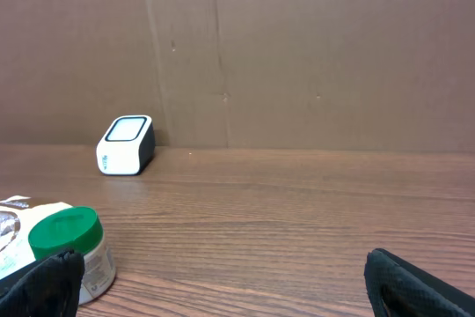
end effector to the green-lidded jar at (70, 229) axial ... 6.2 inches
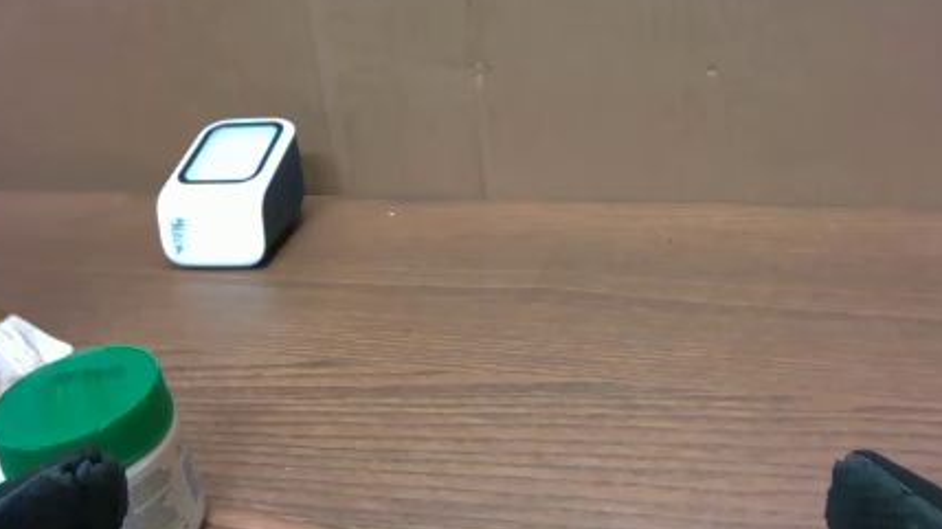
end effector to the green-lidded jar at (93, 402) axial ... 6.2 inches
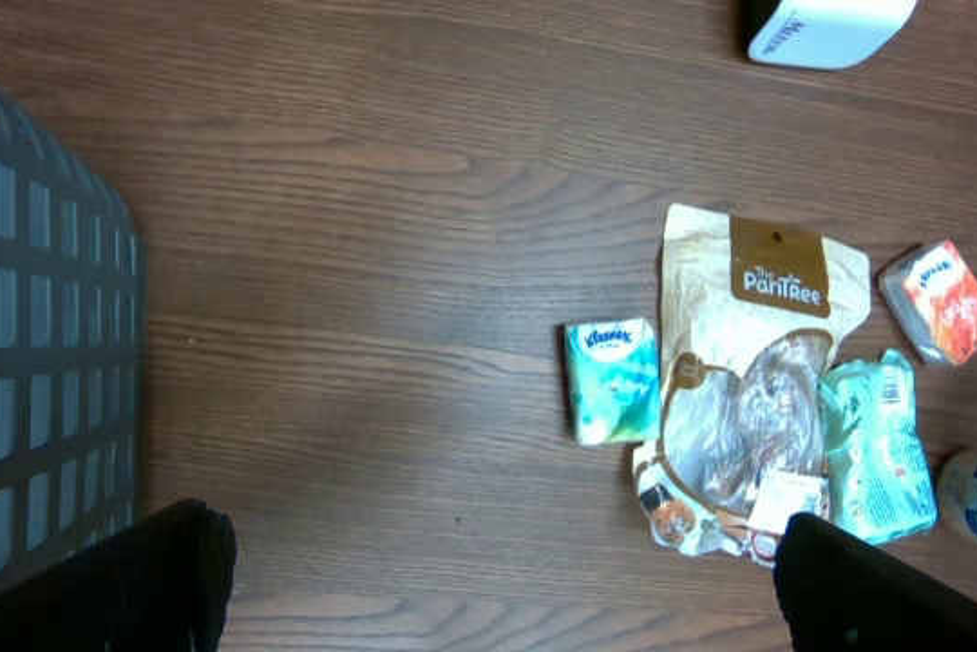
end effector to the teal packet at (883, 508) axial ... 8.8 inches
